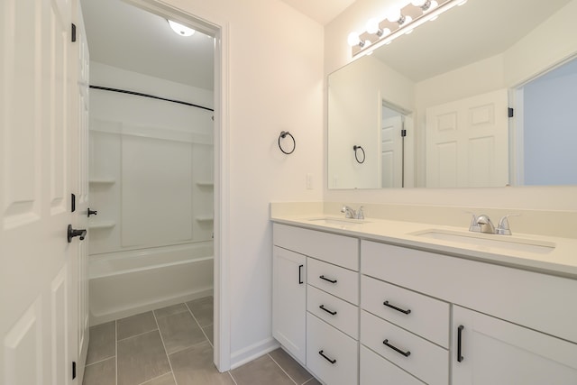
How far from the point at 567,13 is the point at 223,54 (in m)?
1.58

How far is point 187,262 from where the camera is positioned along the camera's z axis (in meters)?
2.24

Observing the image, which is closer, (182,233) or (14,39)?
(14,39)

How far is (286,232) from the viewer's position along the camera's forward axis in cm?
144

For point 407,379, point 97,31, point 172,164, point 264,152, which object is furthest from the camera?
point 172,164

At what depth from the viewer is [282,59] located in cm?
166

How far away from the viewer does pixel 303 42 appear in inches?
70.2

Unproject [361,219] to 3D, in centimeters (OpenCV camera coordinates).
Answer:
(48, 18, 153)

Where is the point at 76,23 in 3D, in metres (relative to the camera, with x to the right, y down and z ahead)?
(-0.96, -0.76, 1.04)

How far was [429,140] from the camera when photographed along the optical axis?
52.9 inches

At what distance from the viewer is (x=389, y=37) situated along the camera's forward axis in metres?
1.52

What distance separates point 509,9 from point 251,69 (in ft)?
4.41

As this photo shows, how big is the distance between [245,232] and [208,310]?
1110 mm

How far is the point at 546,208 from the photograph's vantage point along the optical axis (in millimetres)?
962

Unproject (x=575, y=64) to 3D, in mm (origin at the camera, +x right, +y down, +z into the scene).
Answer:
(1125, -502, 898)

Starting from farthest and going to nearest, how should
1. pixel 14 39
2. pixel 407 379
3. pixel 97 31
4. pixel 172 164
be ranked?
pixel 172 164 > pixel 97 31 > pixel 407 379 > pixel 14 39

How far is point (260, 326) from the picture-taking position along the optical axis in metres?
1.52

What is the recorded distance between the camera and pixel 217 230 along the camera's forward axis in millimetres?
1383

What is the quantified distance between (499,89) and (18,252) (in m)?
1.80

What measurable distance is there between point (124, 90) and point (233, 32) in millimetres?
1823

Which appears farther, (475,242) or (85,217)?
(85,217)

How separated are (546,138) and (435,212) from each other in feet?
1.74
